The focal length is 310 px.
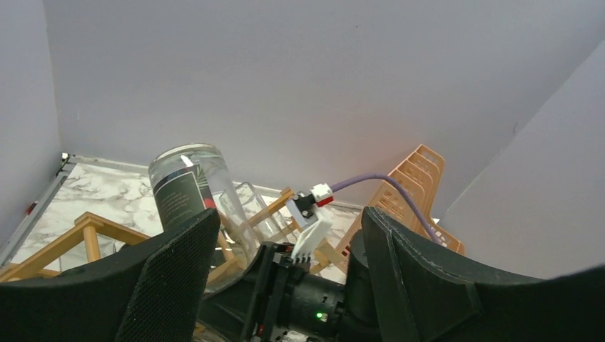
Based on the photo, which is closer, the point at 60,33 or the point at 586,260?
the point at 60,33

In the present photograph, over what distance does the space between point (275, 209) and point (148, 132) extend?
422mm

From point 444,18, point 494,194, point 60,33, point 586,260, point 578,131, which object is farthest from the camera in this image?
point 494,194

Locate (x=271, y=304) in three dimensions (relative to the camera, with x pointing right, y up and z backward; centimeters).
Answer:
(-3.1, -11.9, -28.1)

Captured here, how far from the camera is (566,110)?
82.9 cm

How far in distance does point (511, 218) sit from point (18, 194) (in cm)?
121.3

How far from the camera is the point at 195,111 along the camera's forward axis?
73.3 centimetres

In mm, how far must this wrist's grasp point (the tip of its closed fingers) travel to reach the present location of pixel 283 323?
184

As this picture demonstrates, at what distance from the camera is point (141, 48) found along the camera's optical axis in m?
0.628

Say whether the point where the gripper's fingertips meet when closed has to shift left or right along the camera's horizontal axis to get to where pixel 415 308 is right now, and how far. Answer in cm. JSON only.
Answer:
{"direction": "right", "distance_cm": 3.7}

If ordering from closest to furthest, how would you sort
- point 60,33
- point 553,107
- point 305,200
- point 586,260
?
point 305,200, point 60,33, point 586,260, point 553,107

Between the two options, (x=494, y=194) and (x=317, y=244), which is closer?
(x=317, y=244)

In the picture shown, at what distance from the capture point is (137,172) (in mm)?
774

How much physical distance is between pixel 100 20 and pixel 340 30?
475 mm

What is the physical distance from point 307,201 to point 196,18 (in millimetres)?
498

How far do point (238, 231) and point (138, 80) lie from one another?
51.9cm

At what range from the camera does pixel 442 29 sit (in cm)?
69.5

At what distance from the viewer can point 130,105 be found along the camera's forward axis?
0.701 metres

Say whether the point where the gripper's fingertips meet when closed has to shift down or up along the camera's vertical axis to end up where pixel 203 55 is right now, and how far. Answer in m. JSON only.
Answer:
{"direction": "up", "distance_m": 0.273}

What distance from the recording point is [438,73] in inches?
30.11

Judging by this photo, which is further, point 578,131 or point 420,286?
point 578,131

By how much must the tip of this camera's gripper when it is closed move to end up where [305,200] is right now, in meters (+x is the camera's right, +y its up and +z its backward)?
(0.008, -0.007, -0.163)

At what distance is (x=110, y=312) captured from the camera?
6.5 cm

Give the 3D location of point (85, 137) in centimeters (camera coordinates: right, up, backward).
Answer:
(-52.6, 9.0, -73.1)

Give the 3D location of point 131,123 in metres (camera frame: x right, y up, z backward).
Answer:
(-0.412, 0.121, -0.728)

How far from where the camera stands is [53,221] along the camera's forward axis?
1.954ft

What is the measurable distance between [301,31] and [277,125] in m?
0.233
